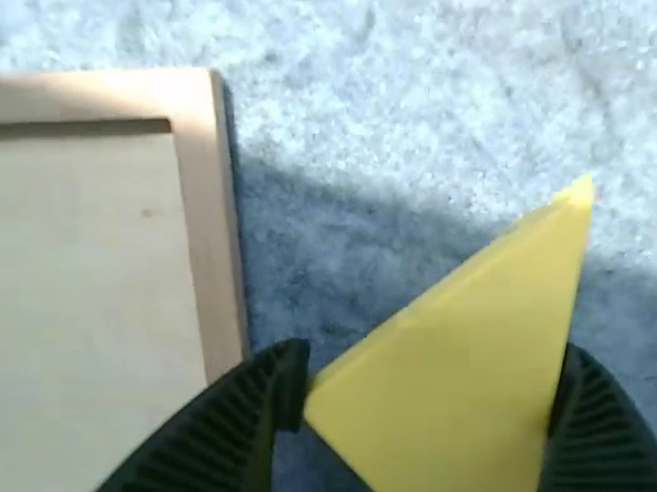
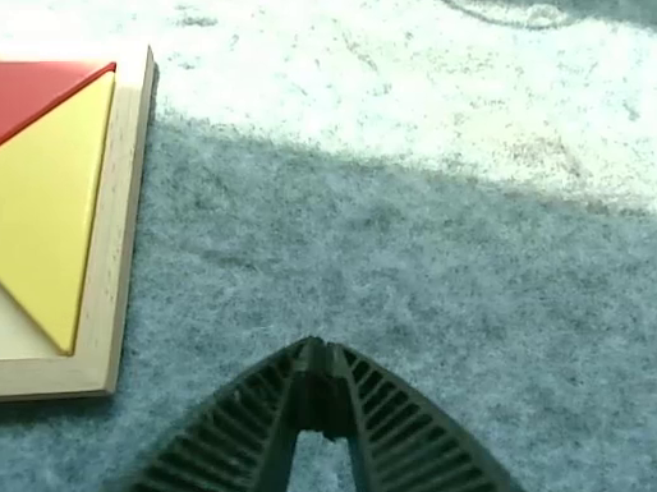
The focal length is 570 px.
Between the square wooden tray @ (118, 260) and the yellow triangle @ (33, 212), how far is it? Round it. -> Roughly 3 cm.
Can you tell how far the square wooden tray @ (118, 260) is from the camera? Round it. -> Roughly 17 cm.
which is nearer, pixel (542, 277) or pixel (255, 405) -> Pixel (255, 405).
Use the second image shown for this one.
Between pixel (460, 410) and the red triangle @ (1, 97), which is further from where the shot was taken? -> The red triangle @ (1, 97).
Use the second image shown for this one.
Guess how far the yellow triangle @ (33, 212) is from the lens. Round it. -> Roughly 17 cm.
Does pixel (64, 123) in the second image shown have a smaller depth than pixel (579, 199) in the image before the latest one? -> No.
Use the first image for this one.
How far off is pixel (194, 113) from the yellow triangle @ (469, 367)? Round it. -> Roughly 7 cm.
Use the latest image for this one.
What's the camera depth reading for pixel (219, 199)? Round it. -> Roughly 19 cm.
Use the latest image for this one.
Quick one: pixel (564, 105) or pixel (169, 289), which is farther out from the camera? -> Pixel (564, 105).
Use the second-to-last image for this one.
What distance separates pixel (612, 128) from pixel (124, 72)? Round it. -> Roughly 10 cm.
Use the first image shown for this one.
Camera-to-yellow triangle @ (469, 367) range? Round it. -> Roughly 11 cm.
